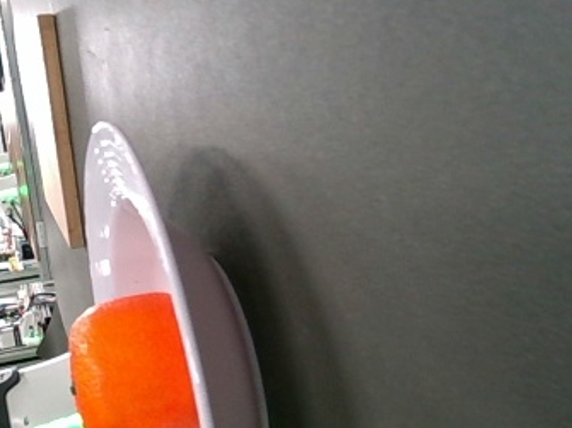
I need to know which is nearer the camera, the point at [349, 341] or the point at [289, 375]. Reply in plain English.
The point at [349, 341] is closer.
how far away is the orange seen at [135, 374] from the camera in this shot
Measure in meters. Reply in plain English.
Close to 0.238 m.
Taking depth into account, what's the distance between the point at [449, 79] and the orange seen at [135, 374]? Measure in meters. Reply in plain English.
Estimated: 0.167 m.
How far off is the point at [449, 79] from whoever took this picture? Measure in meters. Reply in plain English.
The depth is 0.119 m.
depth of the point at [393, 69]
Measure in meters. Reply in plain English.
0.133 m from the camera.
Distance of the point at [204, 152] from the lens? Measure in meters. Reply in plain English.
Somewhere near 0.246 m.
